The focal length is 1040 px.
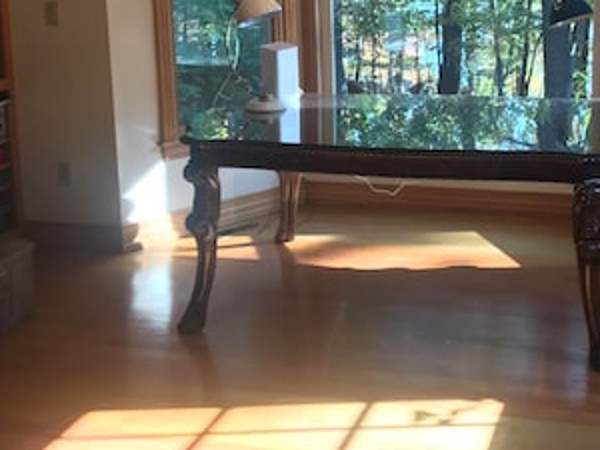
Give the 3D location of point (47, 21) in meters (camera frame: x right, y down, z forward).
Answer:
(-1.16, -0.94, 4.84)

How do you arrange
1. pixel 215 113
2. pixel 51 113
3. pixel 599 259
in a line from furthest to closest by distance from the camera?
pixel 51 113 → pixel 215 113 → pixel 599 259

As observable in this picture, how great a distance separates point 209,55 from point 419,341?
80.4 inches

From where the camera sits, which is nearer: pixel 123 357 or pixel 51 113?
pixel 123 357

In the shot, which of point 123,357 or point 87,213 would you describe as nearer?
point 123,357

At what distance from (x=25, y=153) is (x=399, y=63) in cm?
196

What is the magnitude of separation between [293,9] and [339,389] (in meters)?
2.49

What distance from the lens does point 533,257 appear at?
185 inches

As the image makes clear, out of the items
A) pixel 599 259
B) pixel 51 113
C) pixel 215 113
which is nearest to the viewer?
pixel 599 259

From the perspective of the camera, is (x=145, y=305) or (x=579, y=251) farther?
(x=145, y=305)

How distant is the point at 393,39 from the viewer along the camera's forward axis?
5.48m

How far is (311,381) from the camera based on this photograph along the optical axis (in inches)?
141

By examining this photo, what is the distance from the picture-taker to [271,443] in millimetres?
3194

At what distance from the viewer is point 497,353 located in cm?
372

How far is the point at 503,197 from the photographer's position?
17.7ft

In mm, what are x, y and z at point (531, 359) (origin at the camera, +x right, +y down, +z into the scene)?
(808, 467, 3659)

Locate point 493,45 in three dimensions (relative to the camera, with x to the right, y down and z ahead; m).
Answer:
(1.01, -0.94, 5.34)

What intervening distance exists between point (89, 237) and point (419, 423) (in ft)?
7.59

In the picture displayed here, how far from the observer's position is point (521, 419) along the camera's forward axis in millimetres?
3246

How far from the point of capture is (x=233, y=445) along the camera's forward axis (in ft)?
10.5

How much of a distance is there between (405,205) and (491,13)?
1.11 meters

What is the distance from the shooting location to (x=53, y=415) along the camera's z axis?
11.3ft

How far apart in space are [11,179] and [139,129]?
2.19 feet
